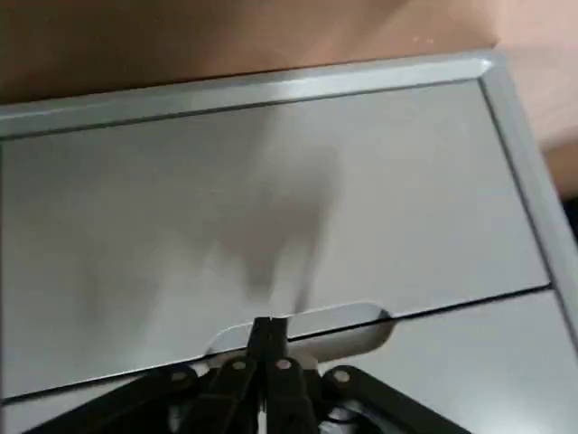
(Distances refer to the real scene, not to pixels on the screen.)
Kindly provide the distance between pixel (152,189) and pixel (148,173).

Looks like 1.1 cm.

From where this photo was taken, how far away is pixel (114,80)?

The depth is 20.0 cm.

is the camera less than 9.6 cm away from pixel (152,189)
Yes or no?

no

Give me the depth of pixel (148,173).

Approximately 20.9 cm.

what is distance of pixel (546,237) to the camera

The camera is 21.4 cm from pixel (546,237).

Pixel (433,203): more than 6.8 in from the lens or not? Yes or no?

yes

